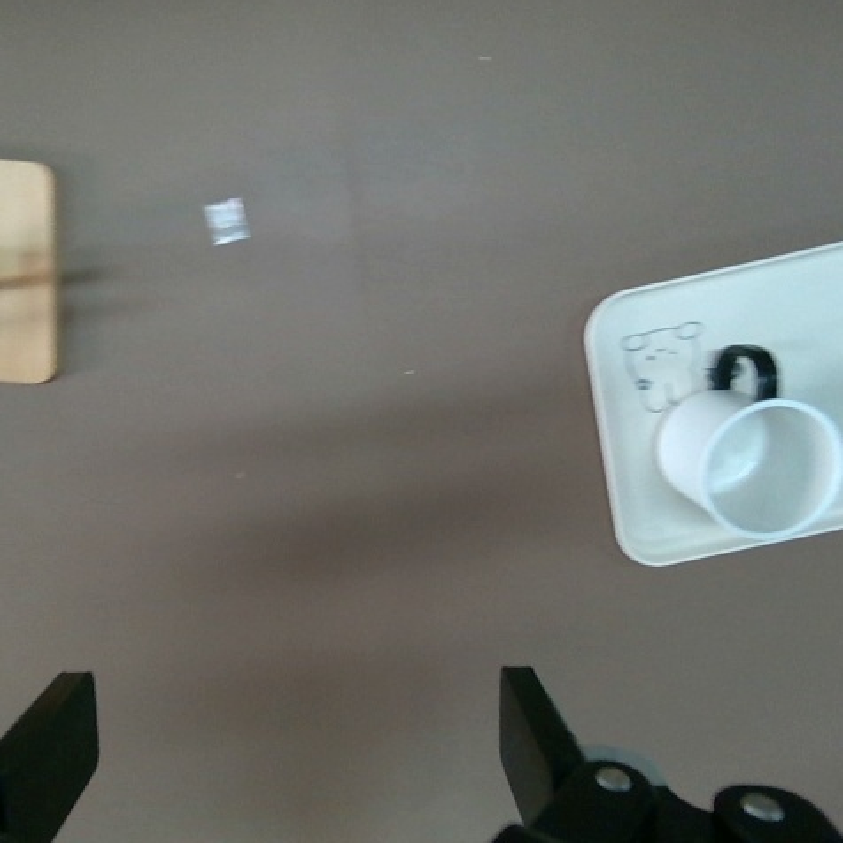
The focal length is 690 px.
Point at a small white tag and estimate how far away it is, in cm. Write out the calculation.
Pixel: (227, 224)
Edge pixels: (222, 200), (232, 241)
Size in pixels = √((232 - 222)² + (241 - 200)²) = 42 px
Actual size ≈ 3.0 cm
Depth = focal length · actual size / size in pixels = 690 · 3.0 / 42 = 49.3 cm
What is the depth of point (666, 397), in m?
0.53
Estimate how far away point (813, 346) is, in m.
0.52
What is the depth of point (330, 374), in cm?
52.4
